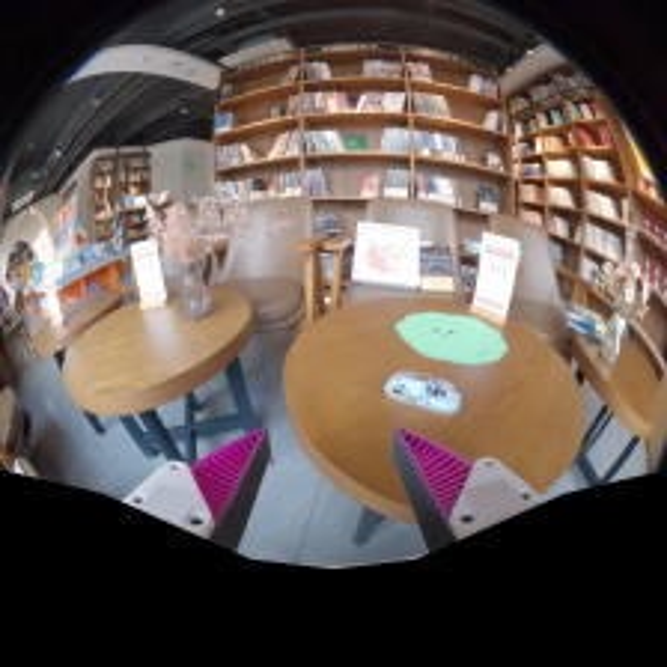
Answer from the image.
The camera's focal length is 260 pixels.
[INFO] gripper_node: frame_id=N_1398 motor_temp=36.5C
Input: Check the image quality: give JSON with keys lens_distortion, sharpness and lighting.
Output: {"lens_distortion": "strong fisheye", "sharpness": "soft, low detail", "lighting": "bright and fairly even"}
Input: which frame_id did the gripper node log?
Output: The logged frame_id is N_1398.
Input: Quick one: depth of the round green mat at column 448, row 334? No need to be exact.
Output: Estimated at 527mm.
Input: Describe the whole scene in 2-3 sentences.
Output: Wooden tables stand on a grey tiled floor, with brown chairs behind them and tall shelves full of books along the back and right. The nearest table on the right holds a green mat with a simple face, a pale patterned object shaped like a computer mouse, and a white sign card. The table on the left has dried flowers in a glass vase and another sign card.
Input: how much further is the white sign card at column 147, row 275 than the mouse at column 424, row 391 from the cam
No need to be exact.
Output: 307mm.
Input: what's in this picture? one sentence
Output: A fisheye view from a gripper with two magenta-ridged fingers, facing wooden tables and chairs in a room lined with bookshelves.
